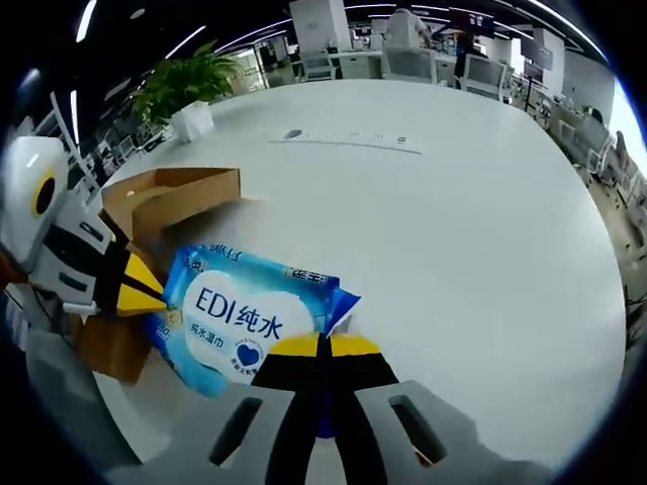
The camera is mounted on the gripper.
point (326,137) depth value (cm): 35.4
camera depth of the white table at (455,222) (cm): 19.6
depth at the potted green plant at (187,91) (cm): 43.0
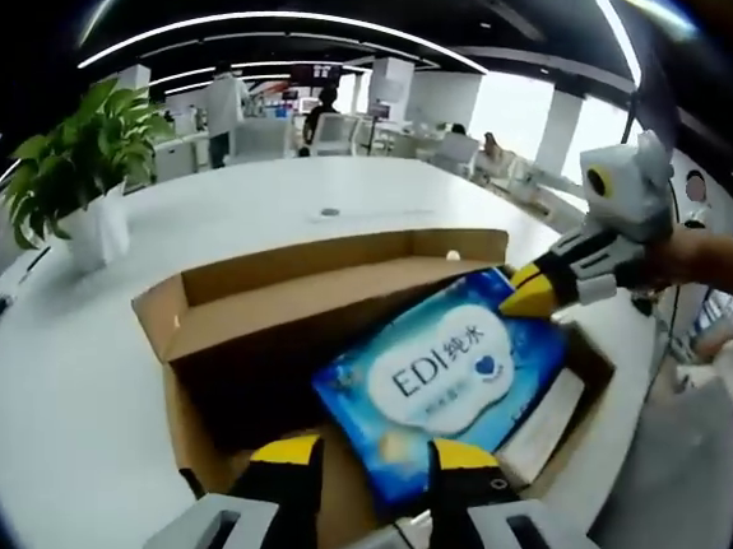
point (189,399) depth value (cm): 11.7
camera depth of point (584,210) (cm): 163.8
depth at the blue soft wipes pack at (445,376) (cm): 15.9
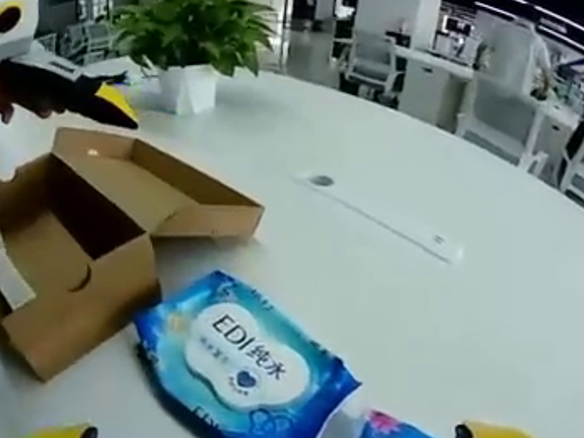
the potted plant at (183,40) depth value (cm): 67.7
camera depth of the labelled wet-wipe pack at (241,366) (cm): 25.4
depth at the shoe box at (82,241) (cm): 40.4
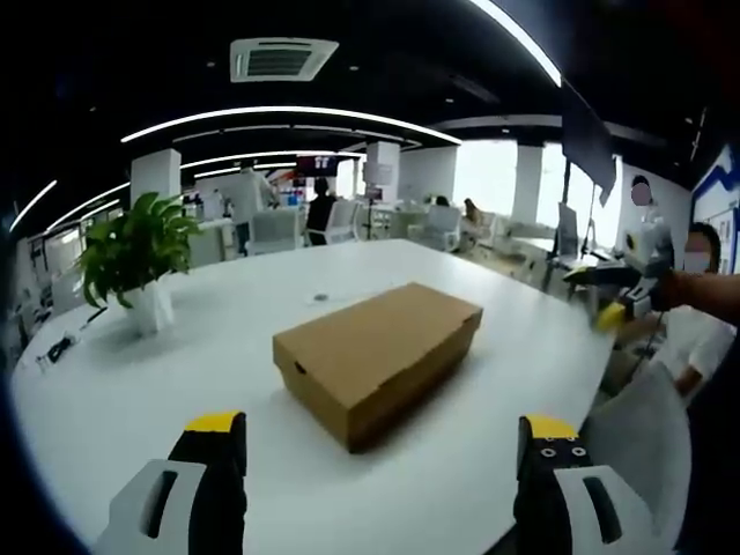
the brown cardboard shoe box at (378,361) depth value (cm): 26.6
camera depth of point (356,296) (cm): 64.0
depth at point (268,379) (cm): 34.3
